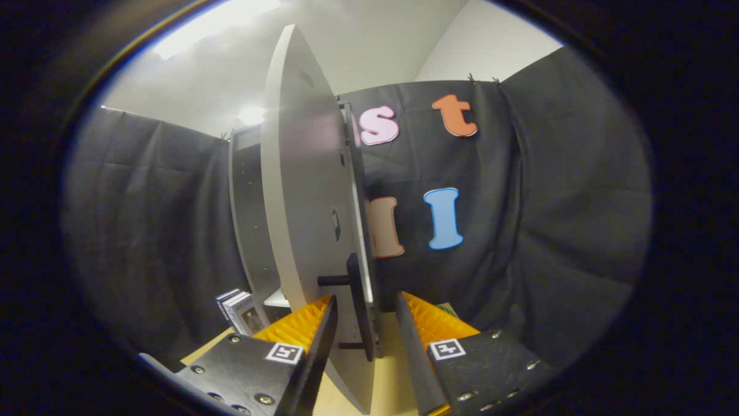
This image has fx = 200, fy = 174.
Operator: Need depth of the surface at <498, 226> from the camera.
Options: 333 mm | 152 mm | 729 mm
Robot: 729 mm
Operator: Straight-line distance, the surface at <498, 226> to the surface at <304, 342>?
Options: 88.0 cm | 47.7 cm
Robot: 88.0 cm
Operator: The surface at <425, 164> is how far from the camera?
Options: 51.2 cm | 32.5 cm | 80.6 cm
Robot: 80.6 cm
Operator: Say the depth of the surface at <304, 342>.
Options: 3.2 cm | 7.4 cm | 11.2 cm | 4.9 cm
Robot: 7.4 cm
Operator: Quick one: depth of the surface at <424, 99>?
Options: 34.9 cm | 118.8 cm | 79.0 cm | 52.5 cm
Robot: 79.0 cm
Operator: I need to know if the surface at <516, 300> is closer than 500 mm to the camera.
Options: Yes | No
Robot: No
